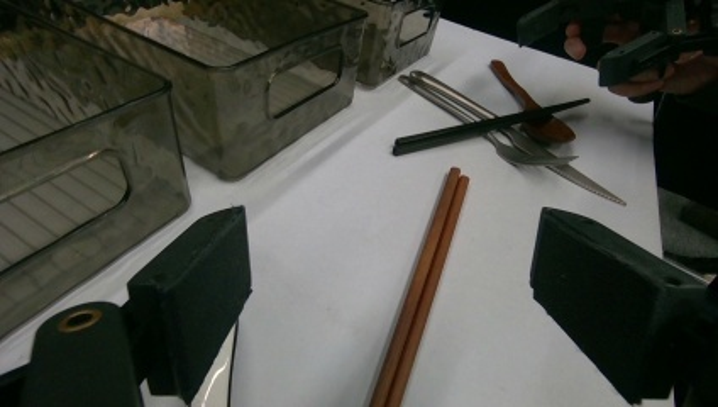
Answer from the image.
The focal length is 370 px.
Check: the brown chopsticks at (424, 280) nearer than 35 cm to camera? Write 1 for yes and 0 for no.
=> 1
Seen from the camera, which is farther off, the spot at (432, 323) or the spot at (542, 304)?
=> The spot at (432, 323) is more distant.
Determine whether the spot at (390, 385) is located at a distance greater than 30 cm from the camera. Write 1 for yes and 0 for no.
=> 0
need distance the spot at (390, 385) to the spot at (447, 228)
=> Just about 10.6 cm.
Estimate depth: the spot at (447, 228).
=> Roughly 23.2 cm.
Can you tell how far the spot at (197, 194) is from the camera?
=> That's 22.3 cm.
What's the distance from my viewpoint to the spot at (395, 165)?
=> The depth is 27.5 cm.
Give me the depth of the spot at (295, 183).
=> 24.4 cm, roughly.
